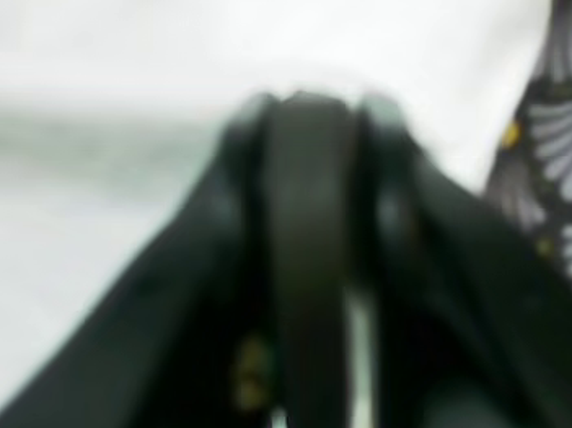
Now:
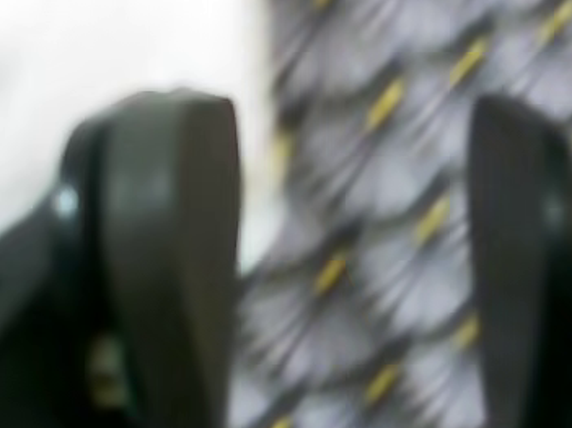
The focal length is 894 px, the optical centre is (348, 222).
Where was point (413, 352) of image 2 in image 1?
out of view
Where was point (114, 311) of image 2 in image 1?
on the gripper
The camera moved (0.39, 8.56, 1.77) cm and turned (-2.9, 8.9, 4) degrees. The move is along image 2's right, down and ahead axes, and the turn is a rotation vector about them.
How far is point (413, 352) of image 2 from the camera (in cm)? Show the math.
Match in image 1: out of view, so can't triangulate
Depth: about 20.5 cm
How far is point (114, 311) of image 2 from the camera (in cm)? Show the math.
Match in image 1: it moves with the camera, so can't triangulate
Depth: about 8.6 cm
